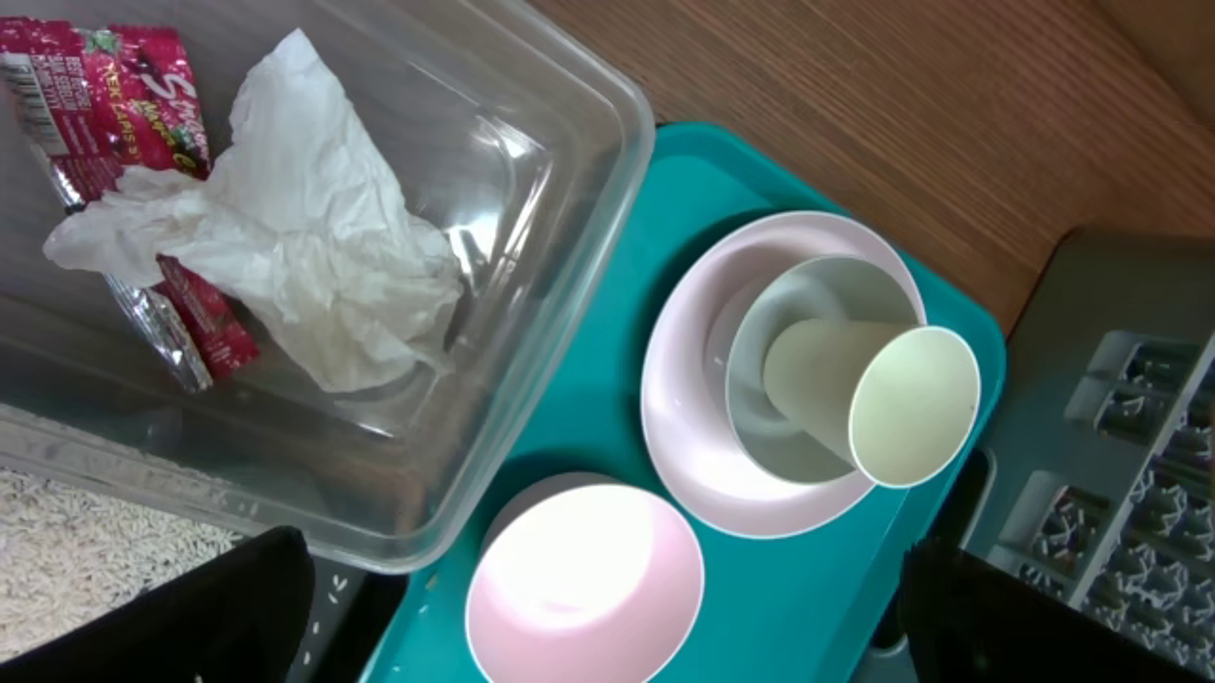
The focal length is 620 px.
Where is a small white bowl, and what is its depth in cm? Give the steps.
Location: (589, 577)
Edges: (473, 577), (703, 577)
Span in the image = 703 - 473 = 230 px
Real span ≈ 11.5 cm
Depth = focal length × real span / span in the image = 620 × 11.5 / 230 = 31.0 cm
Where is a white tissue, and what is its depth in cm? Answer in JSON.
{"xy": [297, 230], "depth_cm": 24.1}
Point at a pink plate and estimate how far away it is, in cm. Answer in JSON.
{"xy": [752, 505], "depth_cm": 36.4}
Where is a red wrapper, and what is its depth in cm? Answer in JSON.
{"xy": [99, 82], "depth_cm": 22.0}
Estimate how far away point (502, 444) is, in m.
0.21
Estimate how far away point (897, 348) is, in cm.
27.1
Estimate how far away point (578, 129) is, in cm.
29.0
